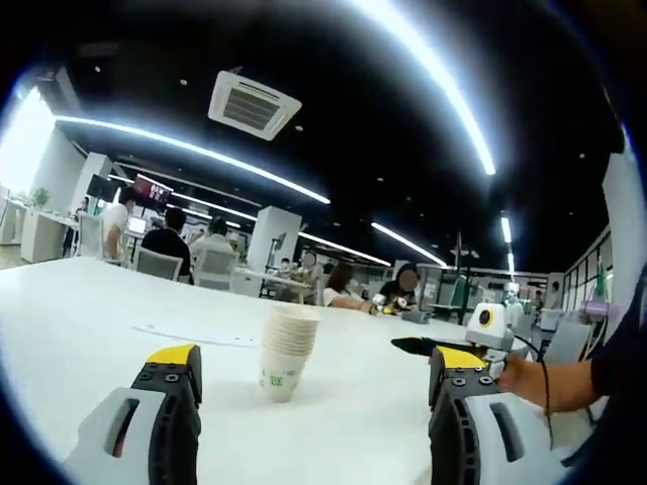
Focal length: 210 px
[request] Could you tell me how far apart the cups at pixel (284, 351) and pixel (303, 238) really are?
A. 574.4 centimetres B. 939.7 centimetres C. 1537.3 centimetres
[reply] A
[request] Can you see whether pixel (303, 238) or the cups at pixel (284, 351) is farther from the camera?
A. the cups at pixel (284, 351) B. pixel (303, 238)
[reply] B
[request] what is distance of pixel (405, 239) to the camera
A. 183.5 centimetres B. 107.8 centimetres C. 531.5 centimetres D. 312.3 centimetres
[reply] C
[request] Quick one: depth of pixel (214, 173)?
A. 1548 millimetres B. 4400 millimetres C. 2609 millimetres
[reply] B
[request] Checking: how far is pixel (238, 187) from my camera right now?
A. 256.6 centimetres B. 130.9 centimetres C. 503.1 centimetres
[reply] C
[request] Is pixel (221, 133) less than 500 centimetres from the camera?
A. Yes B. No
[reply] A
